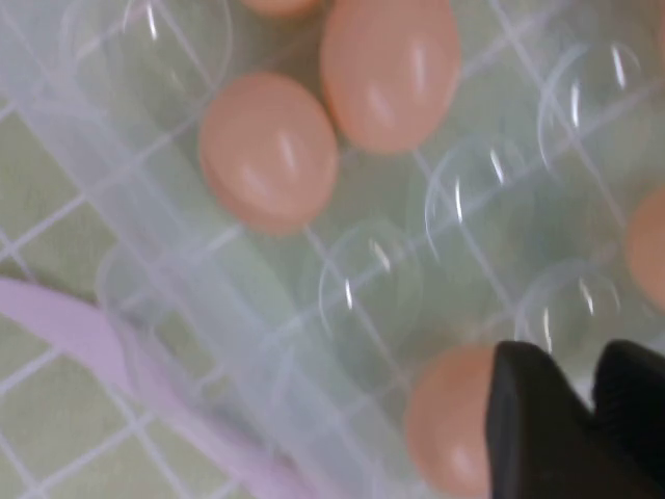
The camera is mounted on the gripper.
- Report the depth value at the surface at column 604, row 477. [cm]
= 7.1
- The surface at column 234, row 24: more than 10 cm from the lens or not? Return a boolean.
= True
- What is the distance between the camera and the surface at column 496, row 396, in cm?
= 11.2
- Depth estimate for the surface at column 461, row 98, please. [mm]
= 225
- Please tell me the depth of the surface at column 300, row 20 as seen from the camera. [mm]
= 218
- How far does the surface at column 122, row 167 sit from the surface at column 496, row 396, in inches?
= 7.1
